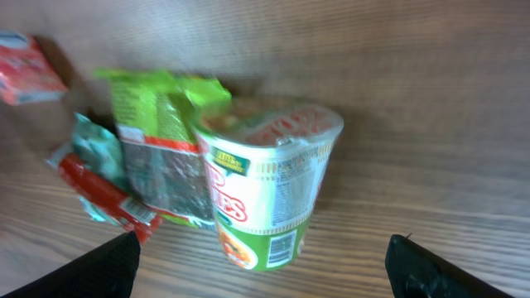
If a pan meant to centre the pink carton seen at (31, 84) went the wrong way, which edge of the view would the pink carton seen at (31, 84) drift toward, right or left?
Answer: Left.
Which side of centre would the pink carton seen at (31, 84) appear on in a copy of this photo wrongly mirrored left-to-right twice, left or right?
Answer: Left.
